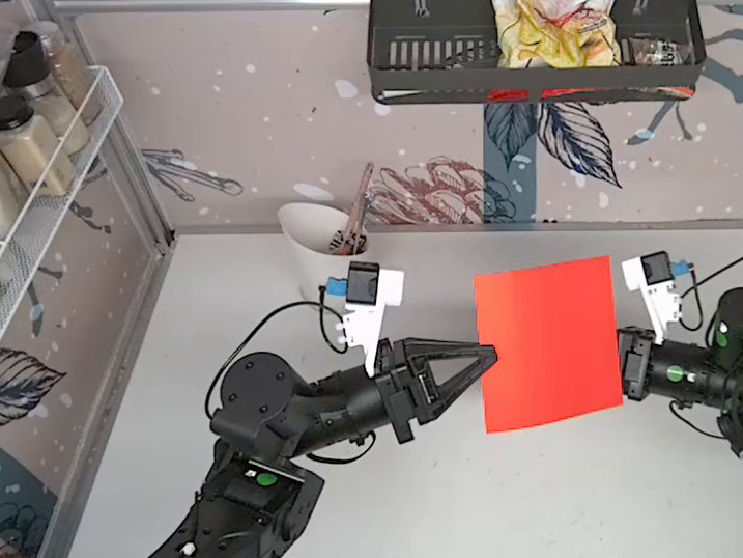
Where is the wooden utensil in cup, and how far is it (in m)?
(345, 242), 1.109 m
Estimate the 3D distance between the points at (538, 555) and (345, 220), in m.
0.537
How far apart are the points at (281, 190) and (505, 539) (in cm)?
67.1
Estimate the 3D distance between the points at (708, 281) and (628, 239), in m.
0.481
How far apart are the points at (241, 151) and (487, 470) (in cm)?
63.0
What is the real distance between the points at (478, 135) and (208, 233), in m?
0.483
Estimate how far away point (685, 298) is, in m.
0.757
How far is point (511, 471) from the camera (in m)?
0.959
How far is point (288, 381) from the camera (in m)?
0.568
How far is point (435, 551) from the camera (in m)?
0.894
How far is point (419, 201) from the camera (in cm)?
125.1
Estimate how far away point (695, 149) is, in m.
1.198
